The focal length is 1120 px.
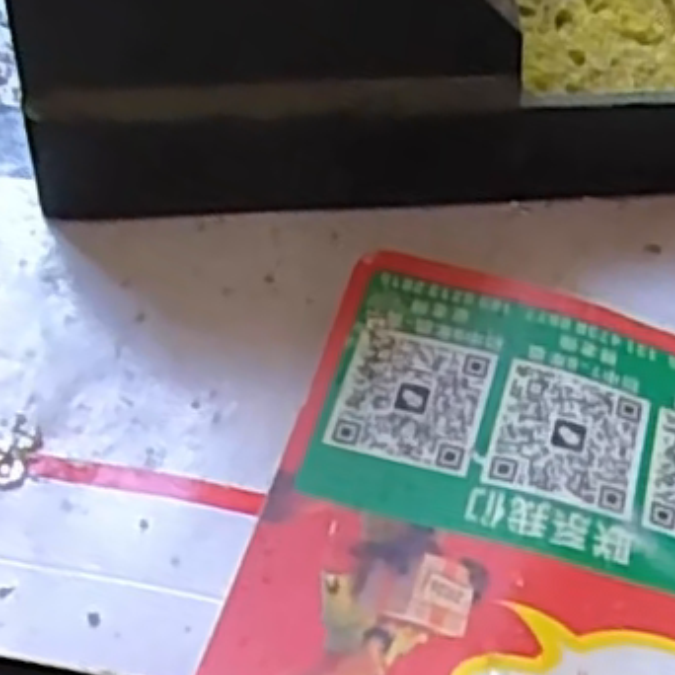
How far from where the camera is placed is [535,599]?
166 millimetres

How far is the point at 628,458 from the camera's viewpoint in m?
0.18

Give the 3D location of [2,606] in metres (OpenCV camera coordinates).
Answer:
(-0.049, 0.040, 0.171)

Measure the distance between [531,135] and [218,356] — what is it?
0.234ft

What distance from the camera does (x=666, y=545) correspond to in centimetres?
17.0

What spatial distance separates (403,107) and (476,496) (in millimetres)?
74

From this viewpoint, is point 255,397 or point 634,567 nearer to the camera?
point 634,567

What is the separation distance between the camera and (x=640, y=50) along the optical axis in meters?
0.22

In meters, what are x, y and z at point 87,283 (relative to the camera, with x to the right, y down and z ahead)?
(-0.045, -0.010, 0.209)

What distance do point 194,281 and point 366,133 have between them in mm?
42

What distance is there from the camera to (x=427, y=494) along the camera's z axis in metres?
0.18

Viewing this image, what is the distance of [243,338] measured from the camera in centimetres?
20.1

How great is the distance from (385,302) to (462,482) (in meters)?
0.04

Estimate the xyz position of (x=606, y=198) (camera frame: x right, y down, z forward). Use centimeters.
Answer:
(5.5, -2.8, 22.2)

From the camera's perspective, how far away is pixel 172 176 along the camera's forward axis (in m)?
0.21

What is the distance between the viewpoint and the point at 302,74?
0.661 feet

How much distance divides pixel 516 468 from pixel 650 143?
0.07 m

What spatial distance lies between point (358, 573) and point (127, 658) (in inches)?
1.39

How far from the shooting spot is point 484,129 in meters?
0.21
